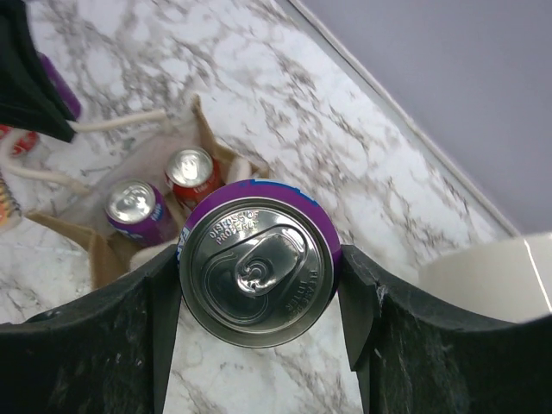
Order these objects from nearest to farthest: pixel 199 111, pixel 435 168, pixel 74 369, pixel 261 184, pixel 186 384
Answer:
1. pixel 74 369
2. pixel 261 184
3. pixel 199 111
4. pixel 186 384
5. pixel 435 168

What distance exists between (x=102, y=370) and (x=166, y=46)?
0.643 meters

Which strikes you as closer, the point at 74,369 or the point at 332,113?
the point at 74,369

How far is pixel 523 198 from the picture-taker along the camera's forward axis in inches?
20.66

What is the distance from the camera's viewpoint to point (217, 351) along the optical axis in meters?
0.442

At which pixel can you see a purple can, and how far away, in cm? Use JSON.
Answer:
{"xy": [258, 272], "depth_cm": 11.7}

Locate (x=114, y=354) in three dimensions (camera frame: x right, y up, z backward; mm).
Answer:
(-38, -34, -77)

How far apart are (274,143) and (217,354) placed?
1.069 feet

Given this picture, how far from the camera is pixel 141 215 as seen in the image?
0.377m

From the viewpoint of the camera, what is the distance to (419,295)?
0.088m

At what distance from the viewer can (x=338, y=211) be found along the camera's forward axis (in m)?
0.527

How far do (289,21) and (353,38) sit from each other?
12.9cm

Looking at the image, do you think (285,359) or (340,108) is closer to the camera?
(285,359)

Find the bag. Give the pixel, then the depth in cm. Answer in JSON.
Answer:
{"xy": [102, 251], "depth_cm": 33.2}

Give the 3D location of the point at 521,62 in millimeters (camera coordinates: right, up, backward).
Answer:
(310, 186, -426)

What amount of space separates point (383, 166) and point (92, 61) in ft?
1.724

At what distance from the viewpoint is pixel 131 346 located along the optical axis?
0.285 feet

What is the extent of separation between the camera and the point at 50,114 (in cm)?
31.8

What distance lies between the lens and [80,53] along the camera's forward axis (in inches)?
22.81
